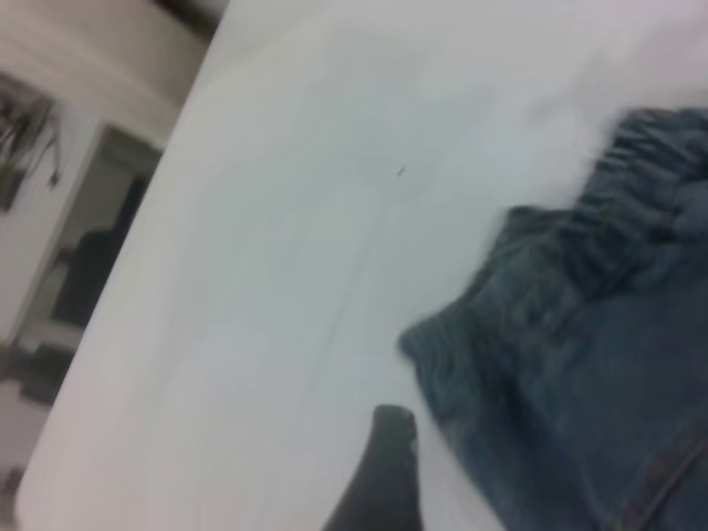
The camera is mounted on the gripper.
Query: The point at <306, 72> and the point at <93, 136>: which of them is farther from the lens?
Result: The point at <93, 136>
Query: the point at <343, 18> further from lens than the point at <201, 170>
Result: Nope
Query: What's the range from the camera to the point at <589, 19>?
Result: Around 34.4cm
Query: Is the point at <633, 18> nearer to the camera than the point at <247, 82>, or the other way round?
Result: The point at <633, 18>
